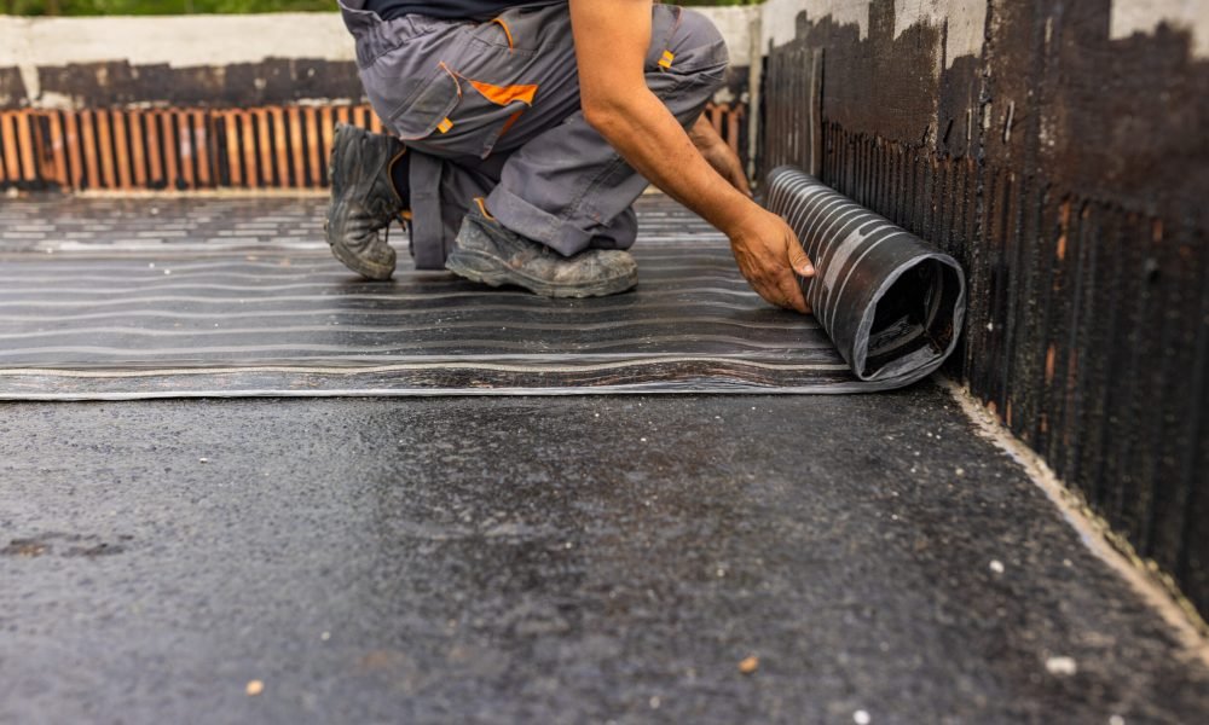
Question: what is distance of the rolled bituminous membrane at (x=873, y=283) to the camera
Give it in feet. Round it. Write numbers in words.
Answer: eight feet

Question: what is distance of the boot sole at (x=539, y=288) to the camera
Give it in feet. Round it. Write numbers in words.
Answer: nine feet

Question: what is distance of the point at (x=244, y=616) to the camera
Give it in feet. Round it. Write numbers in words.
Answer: six feet

